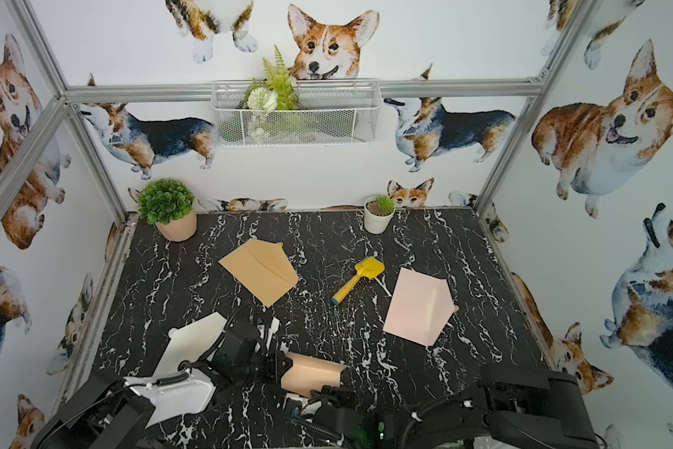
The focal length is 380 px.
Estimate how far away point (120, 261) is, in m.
1.148
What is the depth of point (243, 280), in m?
1.065
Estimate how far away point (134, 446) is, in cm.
46.3
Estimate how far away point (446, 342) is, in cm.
94.6
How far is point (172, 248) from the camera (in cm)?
115.6
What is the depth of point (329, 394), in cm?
74.5
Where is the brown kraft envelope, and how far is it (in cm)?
(264, 267), 109.1 cm
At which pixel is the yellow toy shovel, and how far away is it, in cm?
(370, 268), 108.9 cm
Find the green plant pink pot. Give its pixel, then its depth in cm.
(168, 205), 103.8 cm
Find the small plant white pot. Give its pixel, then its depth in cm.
(379, 208), 112.5 cm
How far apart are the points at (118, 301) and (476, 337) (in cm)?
94.9
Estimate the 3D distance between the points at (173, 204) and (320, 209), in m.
0.486
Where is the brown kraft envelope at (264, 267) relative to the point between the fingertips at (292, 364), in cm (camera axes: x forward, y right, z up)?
21.4, -7.7, 21.2
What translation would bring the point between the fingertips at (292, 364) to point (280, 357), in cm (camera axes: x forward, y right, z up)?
-9.0, -2.7, 4.2
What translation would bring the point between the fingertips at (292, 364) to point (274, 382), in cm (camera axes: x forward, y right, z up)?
-10.3, -4.0, -0.6
